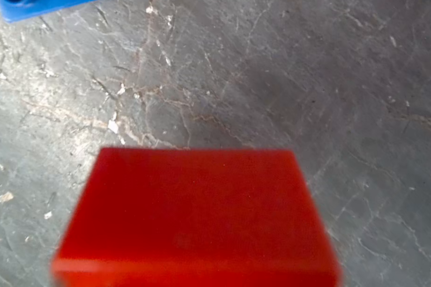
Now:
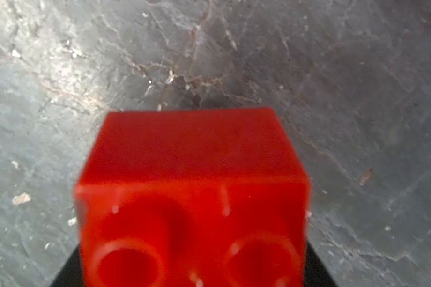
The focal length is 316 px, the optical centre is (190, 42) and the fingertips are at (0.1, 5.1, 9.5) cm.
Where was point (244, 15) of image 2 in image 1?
[174, 38]
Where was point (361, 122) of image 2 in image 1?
[273, 118]
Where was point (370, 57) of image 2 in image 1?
[272, 66]
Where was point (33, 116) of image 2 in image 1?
[16, 125]
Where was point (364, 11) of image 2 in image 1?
[263, 32]
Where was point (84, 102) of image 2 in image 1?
[56, 112]
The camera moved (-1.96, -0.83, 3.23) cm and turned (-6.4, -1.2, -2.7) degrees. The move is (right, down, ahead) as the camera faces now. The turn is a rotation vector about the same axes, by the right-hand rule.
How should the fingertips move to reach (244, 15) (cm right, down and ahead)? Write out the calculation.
Match in image 1: (174, 38)
Lens distortion: small
Without the rotation = (174, 38) rotated by (6.4, 1.2, 2.7) degrees = (182, 2)
Shift in x = 182 - 244 = -62 px
Pixels from centre = 182 - 190 = -8 px
Depth = (focal length × move right - pixels from centre × move ahead) / shift = (316 × (-1.96) - (-8) × 3.23) / (-62) = (-619.36 - (-25.84)) / (-62) = -593.52 / (-62) = 9.6 cm
Right of the camera = (x - centre x) × depth / focal length = (244 - 190) × 9.6 / 316 = 1.6 cm
Down from the camera = (y - centre y) × depth / focal length = (15 - 42) × 9.6 / 316 = -0.8 cm
Offset = (right, down, depth) - fingertips = (1.6, -0.8, 9.6) - (0.1, 5.1, 9.5) = (1.5, -5.9, 0.1) cm
Between the fingers? no
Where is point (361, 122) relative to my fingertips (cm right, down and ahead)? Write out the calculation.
Match in image 1: (273, 118)
Lens distortion: small
Without the rotation = (273, 118) rotated by (6.4, 1.2, 2.7) degrees = (275, 86)
Shift in x = 275 - 361 = -86 px
Pixels from centre = 275 - 190 = 85 px
Depth = (focal length × move right - pixels from centre × move ahead) / shift = (316 × (-1.96) - 85 × 3.23) / (-86) = (-619.36 - 274.55) / (-86) = -893.91 / (-86) = 10.4 cm
Right of the camera = (x - centre x) × depth / focal length = (361 - 190) × 10.4 / 316 = 5.6 cm
Down from the camera = (y - centre y) × depth / focal length = (122 - 42) × 10.4 / 316 = 2.6 cm
Offset = (right, down, depth) - fingertips = (5.6, 2.6, 10.4) - (0.1, 5.1, 9.5) = (5.5, -2.5, 0.9) cm
Between the fingers? no
